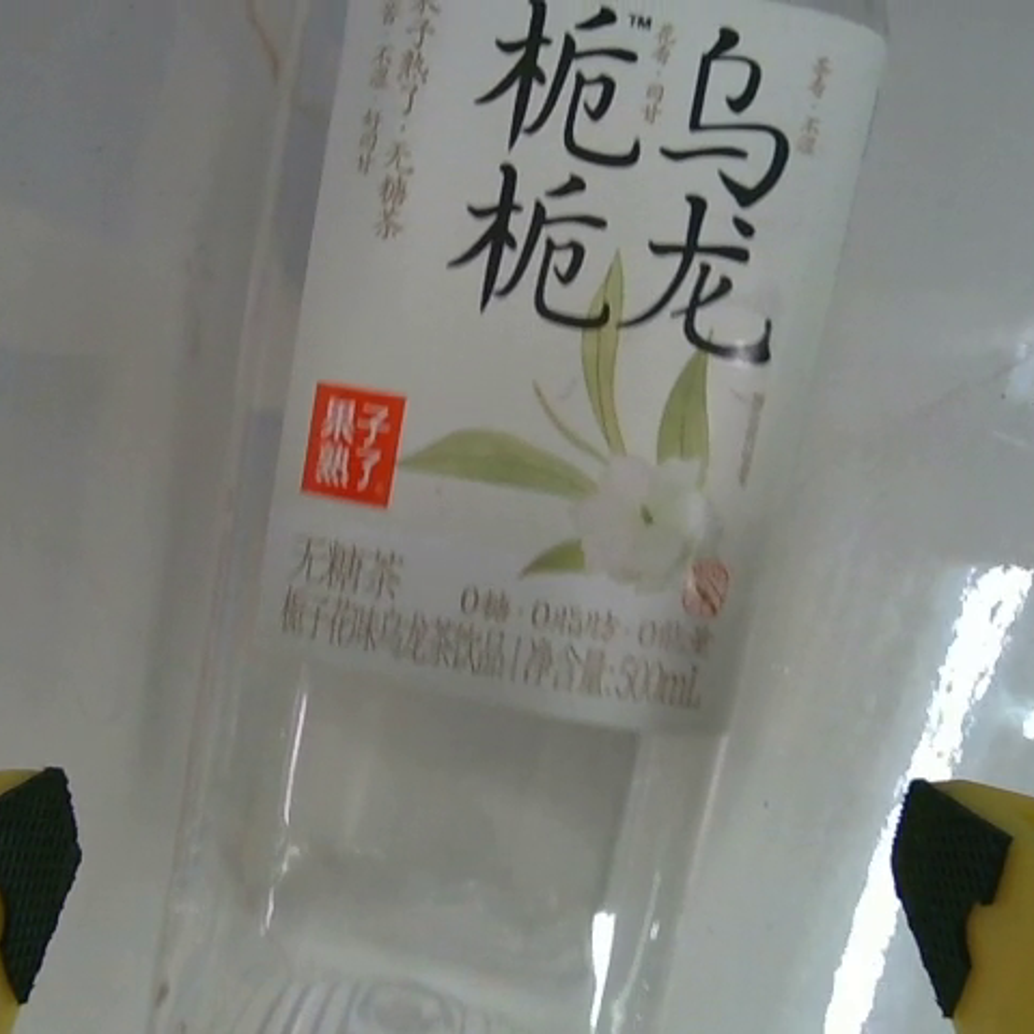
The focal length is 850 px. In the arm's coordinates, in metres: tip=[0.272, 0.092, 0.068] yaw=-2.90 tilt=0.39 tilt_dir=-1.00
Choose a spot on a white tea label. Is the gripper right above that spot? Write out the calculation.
White tea label: at (524, 431)
Spot straight below the gripper: (528, 681)
Error right in the image ≈ 0.003 m
Error up in the image ≈ 0.043 m
Image right, in the arm's axes = (cos(yaw), sin(yaw)) = (cos(-2.90), sin(-2.90)) = (-0.971, -0.239)
Image up, in the arm's axes = (-sin(yaw), cos(yaw)) = (0.239, -0.971)
Move = error right × image right + error up × image up = 0.003 × (-0.971, -0.239) + 0.043 × (0.239, -0.971) = (0.007, -0.042) m
New position = tip + move = (0.272, 0.092) + (0.007, -0.042) = (0.279, 0.050) m
Distance to move = √(0.007² + (-0.042)²) = 0.043 m
Lined up (within 0.02 m)? 0.043 ≥ 0.02, so no
